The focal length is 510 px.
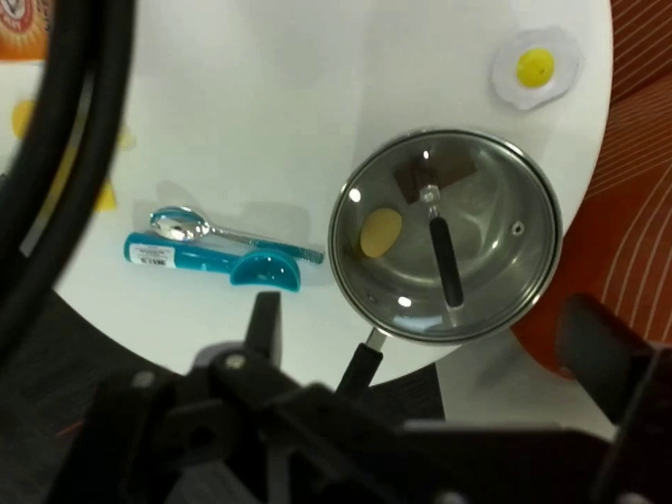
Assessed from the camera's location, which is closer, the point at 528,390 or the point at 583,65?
the point at 583,65

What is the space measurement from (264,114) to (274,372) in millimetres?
396

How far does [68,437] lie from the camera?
1558 millimetres

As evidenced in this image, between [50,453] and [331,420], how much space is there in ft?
6.050

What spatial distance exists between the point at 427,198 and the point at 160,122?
0.260m

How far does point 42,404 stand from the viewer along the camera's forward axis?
5.000ft

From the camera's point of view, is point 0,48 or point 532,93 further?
point 532,93

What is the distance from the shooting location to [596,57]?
43.9cm

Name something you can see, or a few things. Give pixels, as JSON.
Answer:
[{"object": "glass lid", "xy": [493, 199]}]

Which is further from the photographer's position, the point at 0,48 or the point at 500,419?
the point at 500,419

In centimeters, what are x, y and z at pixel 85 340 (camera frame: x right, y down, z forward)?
(-71.1, 25.1, 143.5)

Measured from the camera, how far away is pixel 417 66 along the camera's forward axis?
17.69 inches

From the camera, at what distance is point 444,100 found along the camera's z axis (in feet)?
1.501

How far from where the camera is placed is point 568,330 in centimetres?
15.7

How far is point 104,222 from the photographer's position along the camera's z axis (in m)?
0.522

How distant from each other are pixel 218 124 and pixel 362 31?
0.155m

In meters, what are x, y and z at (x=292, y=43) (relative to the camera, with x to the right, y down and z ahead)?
(-0.039, -0.183, 0.450)

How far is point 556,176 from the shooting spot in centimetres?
47.3
